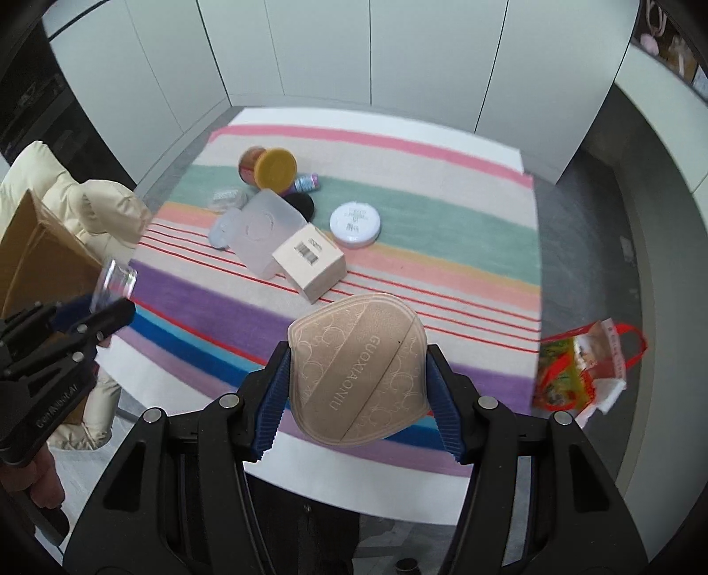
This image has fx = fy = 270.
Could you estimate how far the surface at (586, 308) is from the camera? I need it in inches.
27.7 in
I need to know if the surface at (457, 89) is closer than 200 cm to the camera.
yes
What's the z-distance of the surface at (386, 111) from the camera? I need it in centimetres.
104.0 cm
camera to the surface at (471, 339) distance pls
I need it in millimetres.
253 mm
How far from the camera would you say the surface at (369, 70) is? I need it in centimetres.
87.2 cm
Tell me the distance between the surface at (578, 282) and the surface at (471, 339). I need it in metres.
0.853 m
